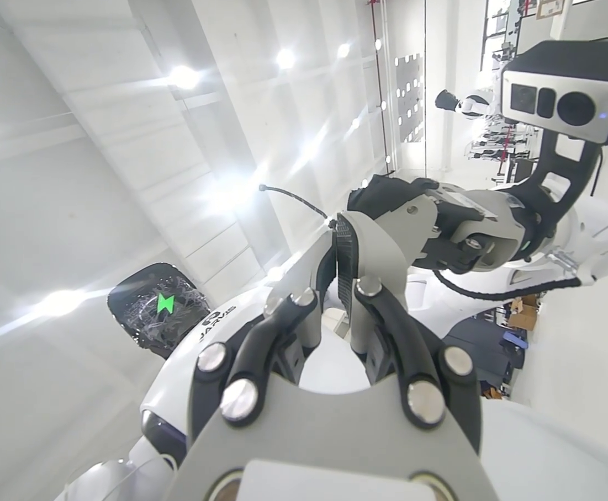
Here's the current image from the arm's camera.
The estimated depth of the surface at x=130, y=383 from the camera is 4.47m.
The camera depth at the surface at x=598, y=0 is 1.66m.
Between the surface at x=170, y=139 and the surface at x=287, y=84, the object deeper in the scene is the surface at x=287, y=84.
The camera is separated from the surface at x=90, y=377 by 4.13m.
